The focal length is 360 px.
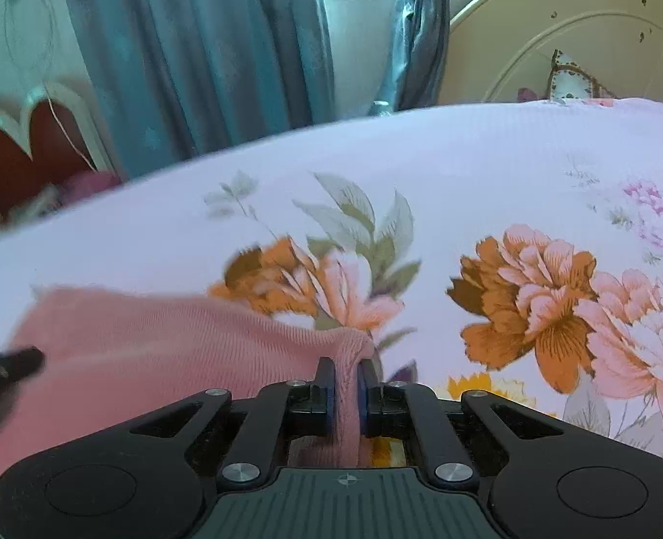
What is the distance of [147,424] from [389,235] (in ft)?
0.622

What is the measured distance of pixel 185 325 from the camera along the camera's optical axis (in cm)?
16.4

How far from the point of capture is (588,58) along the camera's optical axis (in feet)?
2.820

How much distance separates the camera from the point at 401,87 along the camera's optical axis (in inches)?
38.09

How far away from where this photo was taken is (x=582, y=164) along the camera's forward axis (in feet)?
0.839

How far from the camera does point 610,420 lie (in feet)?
0.379

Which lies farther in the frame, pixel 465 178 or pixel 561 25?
pixel 561 25

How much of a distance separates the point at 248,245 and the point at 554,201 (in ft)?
0.743

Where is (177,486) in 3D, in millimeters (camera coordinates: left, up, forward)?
(26, -36, 49)

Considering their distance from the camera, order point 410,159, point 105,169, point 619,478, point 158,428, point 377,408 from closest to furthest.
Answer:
point 619,478 < point 158,428 < point 377,408 < point 410,159 < point 105,169

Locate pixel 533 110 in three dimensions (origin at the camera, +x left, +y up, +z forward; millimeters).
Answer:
(-234, 189, 347)

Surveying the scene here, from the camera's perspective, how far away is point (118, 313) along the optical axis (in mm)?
182

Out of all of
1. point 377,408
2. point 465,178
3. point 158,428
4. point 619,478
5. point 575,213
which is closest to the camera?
point 619,478

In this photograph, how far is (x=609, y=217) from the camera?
0.205m

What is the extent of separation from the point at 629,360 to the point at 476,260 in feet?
0.355

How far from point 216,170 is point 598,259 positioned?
13.37 inches

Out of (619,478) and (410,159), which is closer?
(619,478)

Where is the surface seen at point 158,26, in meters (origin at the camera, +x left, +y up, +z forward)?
(0.545, 0.761, 0.844)

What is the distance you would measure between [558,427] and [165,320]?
0.172 meters

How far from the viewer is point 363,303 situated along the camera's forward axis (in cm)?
19.8

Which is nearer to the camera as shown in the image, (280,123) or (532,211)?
(532,211)

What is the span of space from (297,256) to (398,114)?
0.775 feet

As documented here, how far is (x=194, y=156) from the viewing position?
115.9 centimetres
